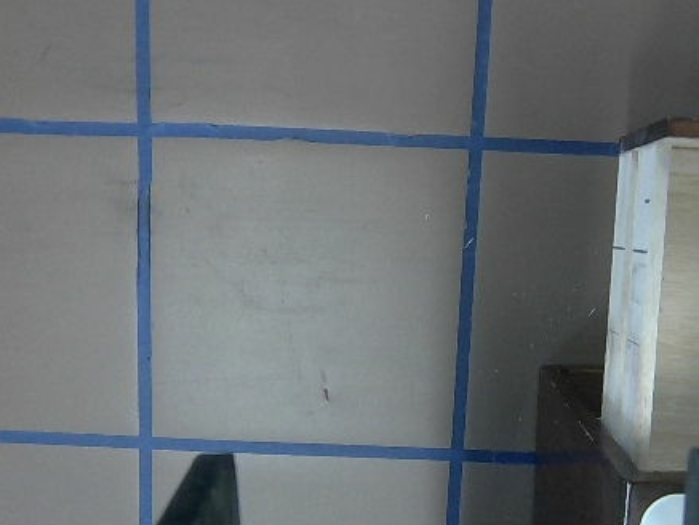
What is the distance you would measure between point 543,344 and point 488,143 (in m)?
0.16

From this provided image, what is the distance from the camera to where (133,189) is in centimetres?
56.0

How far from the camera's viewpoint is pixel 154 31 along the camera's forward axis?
54.5 cm

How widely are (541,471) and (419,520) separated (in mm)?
105

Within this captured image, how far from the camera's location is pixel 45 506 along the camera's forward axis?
59.5 centimetres

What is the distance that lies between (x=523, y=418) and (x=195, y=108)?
0.33m

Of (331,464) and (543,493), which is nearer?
(543,493)

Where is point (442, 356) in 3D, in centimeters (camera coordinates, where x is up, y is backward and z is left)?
(-7.1, -55.9, -7.0)

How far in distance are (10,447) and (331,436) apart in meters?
0.25

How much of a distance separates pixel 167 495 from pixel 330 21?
14.81 inches

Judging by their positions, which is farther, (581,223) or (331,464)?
(331,464)

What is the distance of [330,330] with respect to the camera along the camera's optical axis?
56.3 centimetres

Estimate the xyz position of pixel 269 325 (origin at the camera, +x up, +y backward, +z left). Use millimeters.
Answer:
(-47, -566, 59)

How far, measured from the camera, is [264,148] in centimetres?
55.0

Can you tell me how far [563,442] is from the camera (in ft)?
1.55

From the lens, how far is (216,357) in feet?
1.87

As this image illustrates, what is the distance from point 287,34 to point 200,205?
5.42 inches

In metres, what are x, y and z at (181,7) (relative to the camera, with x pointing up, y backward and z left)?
(0.180, -0.542, 0.118)

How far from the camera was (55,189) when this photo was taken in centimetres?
56.4

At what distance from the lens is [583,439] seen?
0.42m

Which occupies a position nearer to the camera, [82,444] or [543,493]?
[543,493]
